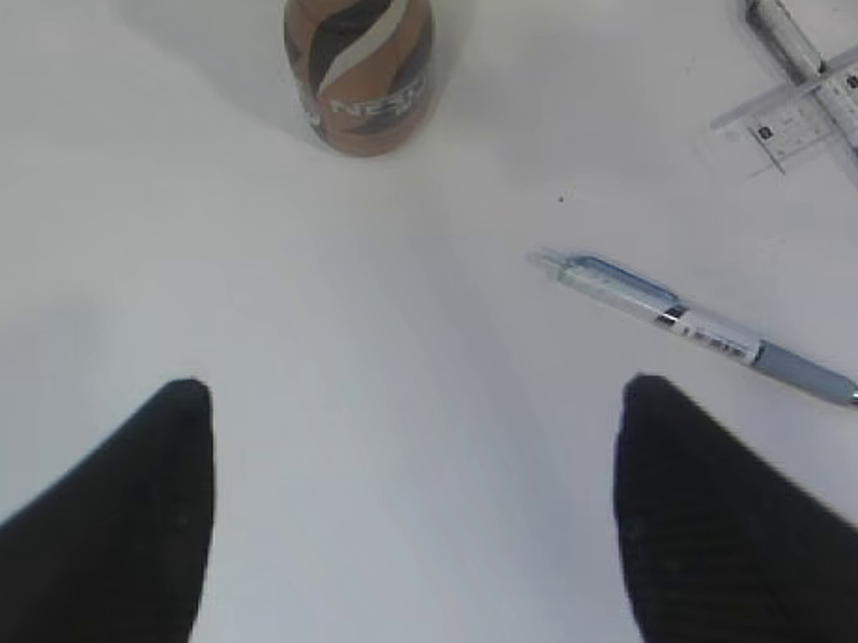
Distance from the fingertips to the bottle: 19.9 centimetres.
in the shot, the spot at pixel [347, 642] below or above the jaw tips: Below.
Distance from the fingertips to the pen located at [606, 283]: 27.2 centimetres.
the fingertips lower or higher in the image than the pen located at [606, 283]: Lower.
